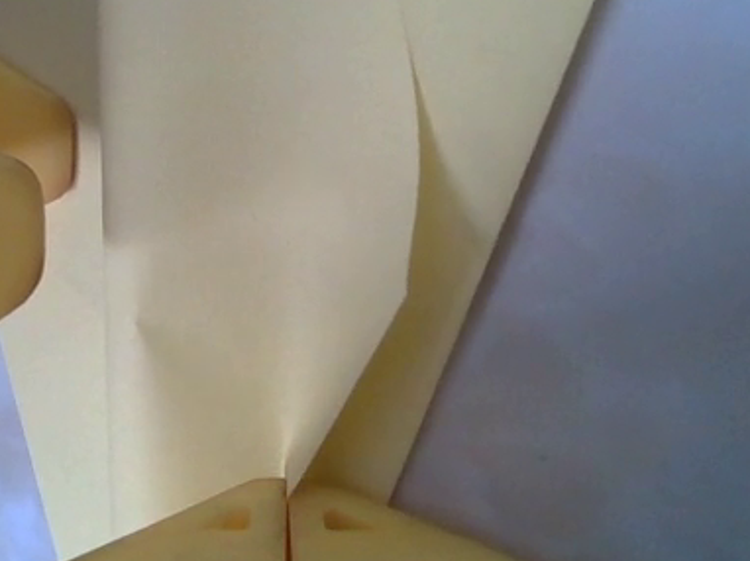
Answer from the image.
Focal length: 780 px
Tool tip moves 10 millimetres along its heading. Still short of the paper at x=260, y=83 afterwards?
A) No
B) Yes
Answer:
B)
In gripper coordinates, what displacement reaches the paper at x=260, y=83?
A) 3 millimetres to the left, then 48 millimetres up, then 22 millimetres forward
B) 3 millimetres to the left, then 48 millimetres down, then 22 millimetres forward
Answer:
A)
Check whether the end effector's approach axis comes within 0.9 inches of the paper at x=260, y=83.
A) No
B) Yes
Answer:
A)
